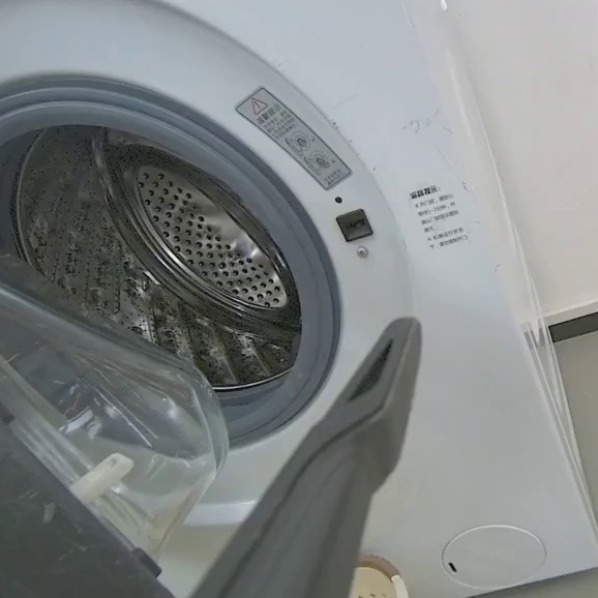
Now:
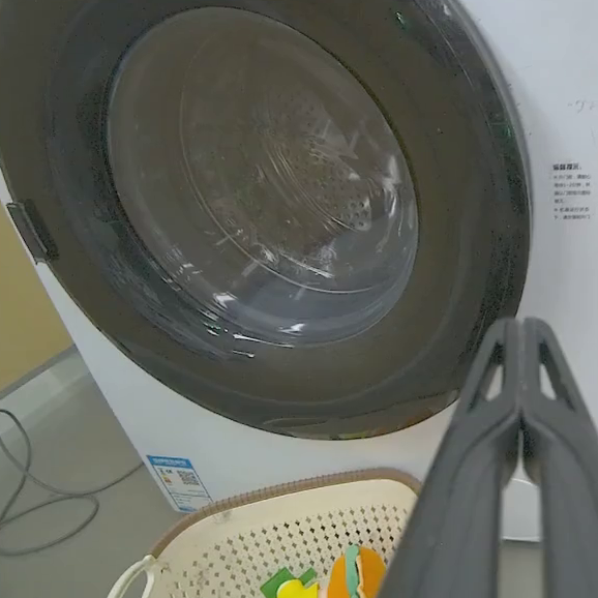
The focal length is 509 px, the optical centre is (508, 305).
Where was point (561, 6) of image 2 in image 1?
[361, 29]
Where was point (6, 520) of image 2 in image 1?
out of view
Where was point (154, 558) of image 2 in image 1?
out of view
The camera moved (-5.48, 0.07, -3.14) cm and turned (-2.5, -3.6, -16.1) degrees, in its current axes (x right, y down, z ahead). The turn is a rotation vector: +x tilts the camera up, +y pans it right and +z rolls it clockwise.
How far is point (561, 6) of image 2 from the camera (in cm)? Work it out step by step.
In image 1: (361, 29)
Lens distortion: small
With the camera's turn undone = (361, 29) rotated by (2.5, 3.6, 16.1) degrees = (477, -23)
Disparity in x = 477 − 561 = -84 px
Pixels from centre = 477 − 508 = -31 px
Depth = (focal length × move right − pixels from centre × move ahead) / disparity = (509 × (-5.48) − (-31) × (-3.14)) / (-84) = (-2789.32 − 97.34) / (-84) = -2886.66 / (-84) = 34.4 cm
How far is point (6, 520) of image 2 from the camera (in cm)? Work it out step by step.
In image 1: out of view, so can't triangulate
Estimated depth ≈ 77.0 cm
